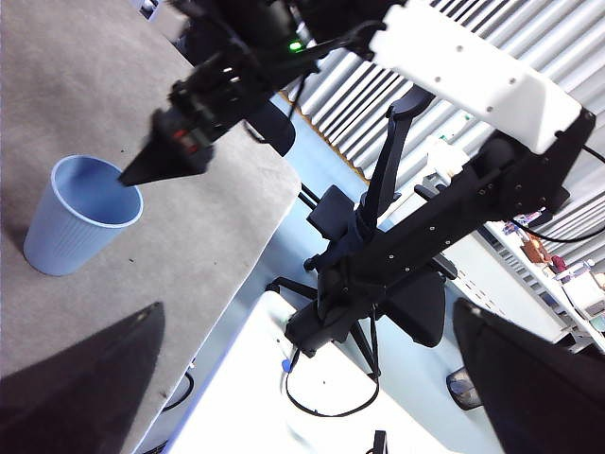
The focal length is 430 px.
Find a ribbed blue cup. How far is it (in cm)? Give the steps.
Location: (80, 234)
Edges: (23, 251), (120, 171)
Size in the image = sqrt((120 - 23)**2 + (251 - 171)**2) = 126 px
Physical size ~ 12.0 cm
Distance from the camera = focal length * physical size / size in the image = 430 * 12.0 / 126 = 41.0 cm
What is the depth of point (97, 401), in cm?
9.6
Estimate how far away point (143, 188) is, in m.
0.60
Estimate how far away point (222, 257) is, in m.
0.63
